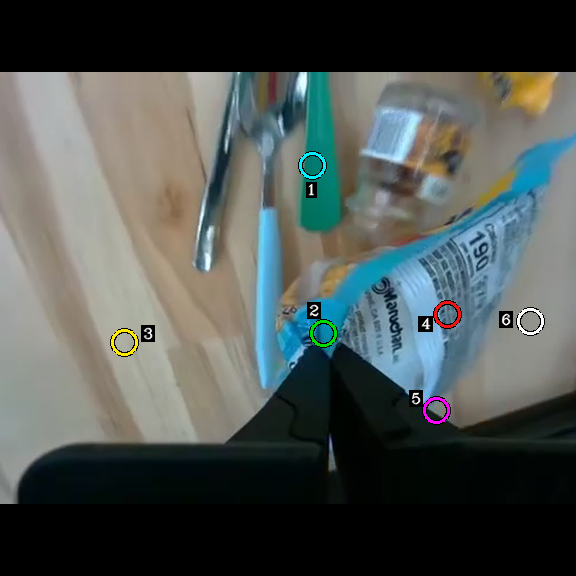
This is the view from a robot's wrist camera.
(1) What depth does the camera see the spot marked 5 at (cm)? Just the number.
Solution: 24.4
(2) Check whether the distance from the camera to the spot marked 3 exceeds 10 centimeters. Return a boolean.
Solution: True
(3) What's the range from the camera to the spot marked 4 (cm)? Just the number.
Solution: 12.7
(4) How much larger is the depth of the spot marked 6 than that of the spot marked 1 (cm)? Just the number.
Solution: 6.9
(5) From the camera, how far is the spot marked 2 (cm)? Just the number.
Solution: 9.6
